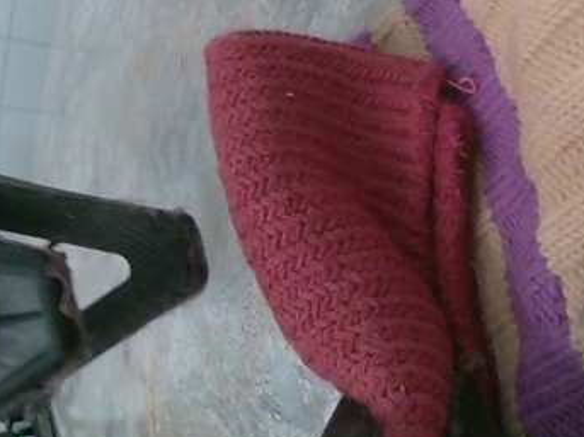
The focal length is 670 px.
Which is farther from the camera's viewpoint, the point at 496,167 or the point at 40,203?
the point at 40,203

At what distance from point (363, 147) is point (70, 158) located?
0.39 meters

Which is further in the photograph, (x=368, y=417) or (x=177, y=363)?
(x=177, y=363)

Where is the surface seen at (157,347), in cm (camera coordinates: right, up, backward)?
(-4.7, -4.6, -25.6)

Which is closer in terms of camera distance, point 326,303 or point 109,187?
point 326,303

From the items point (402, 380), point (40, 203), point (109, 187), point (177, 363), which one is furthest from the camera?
point (109, 187)

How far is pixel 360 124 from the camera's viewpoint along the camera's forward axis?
0.324ft

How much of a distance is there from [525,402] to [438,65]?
0.05m

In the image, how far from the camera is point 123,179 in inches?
12.65

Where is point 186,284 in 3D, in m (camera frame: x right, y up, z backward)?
(-0.021, -0.013, -0.142)

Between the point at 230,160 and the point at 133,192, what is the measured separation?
0.21 meters

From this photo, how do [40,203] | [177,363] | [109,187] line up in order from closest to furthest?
1. [40,203]
2. [177,363]
3. [109,187]

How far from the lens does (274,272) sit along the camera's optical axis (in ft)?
0.29

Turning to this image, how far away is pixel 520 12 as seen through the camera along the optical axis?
89 millimetres

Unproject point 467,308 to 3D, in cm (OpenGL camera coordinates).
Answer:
(2.5, -1.3, -9.4)

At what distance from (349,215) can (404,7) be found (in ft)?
0.16

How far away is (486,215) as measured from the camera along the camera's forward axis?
97 mm

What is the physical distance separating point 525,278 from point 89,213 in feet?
0.30

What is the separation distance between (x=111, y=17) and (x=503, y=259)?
0.33 metres

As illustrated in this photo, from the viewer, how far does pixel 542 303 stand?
84mm

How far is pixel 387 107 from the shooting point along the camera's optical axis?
0.327 ft

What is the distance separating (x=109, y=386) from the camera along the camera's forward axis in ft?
1.04

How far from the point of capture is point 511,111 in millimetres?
93
